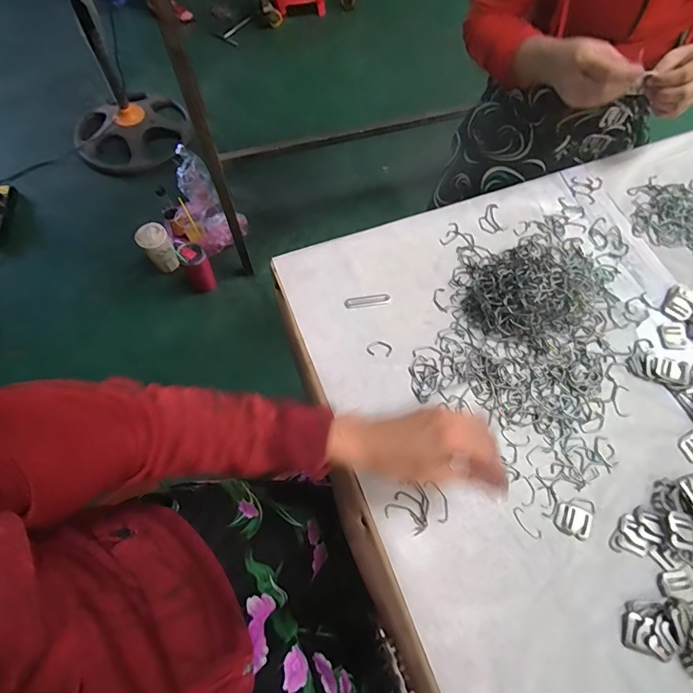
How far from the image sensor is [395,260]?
0.572m

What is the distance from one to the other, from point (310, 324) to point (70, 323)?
1297 mm

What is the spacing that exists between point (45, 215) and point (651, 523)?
1.993 metres

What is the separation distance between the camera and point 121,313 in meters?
1.476

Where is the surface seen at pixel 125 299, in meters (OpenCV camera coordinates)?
(-0.772, -0.163, 1.471)

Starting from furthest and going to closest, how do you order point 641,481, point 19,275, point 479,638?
1. point 19,275
2. point 641,481
3. point 479,638

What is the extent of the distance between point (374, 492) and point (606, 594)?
243mm

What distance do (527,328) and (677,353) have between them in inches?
7.43

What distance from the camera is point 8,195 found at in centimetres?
154.6

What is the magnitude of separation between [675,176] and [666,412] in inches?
15.93

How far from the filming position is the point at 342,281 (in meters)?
0.554

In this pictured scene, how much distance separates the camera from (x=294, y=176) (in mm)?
1651

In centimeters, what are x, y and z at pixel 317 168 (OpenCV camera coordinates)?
(-11.8, -71.5, 168.5)

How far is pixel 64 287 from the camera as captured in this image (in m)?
1.459

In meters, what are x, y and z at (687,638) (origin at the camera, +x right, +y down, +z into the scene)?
(0.312, 0.267, 0.385)

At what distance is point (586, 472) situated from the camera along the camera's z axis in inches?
18.16

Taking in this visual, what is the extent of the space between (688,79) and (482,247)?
0.339 metres

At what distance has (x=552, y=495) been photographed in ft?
1.478

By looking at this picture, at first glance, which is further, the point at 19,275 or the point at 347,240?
the point at 19,275

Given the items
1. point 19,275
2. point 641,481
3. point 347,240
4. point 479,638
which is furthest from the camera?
point 19,275

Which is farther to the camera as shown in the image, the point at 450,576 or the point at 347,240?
the point at 347,240

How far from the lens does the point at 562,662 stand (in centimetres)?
39.5
